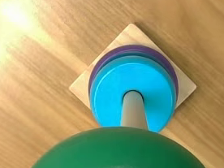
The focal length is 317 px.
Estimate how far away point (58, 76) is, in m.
0.306
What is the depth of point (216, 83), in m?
0.304
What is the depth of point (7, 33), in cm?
30.0
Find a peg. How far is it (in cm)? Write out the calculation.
Position in the image: (132, 109)
Edge pixels: (121, 109), (144, 109)
Size in pixels = 144 - 121 = 23 px
Actual size ~ 1.4 cm
Depth = focal length * actual size / size in pixels = 317 * 1.4 / 23 = 19.3 cm
